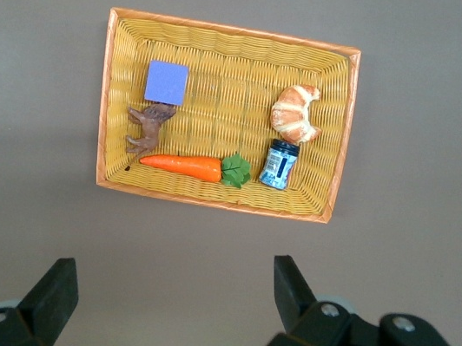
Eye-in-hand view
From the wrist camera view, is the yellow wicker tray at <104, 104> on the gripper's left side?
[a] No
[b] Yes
b
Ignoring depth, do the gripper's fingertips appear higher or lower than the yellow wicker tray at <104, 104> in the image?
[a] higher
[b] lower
b
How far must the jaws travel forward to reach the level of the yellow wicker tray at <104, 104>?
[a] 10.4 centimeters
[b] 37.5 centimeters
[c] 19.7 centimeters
b
